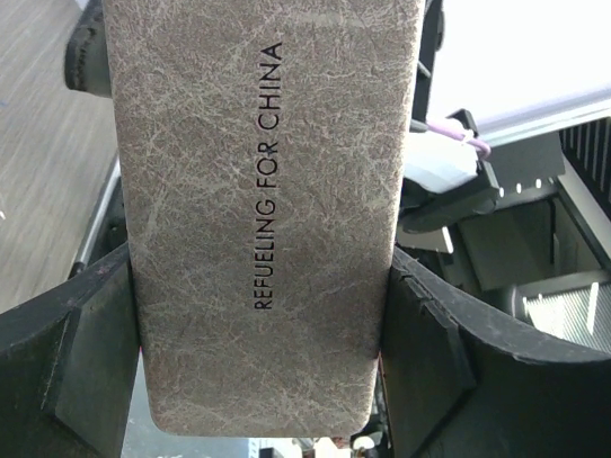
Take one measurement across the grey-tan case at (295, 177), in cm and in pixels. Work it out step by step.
True span ≈ 6.3 cm
Edge pixels: (123, 177), (400, 177)
Span in pixels = 400 − 123 = 277 px
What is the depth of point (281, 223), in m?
0.115
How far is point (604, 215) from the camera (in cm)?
314.8
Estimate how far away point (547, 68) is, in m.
0.832
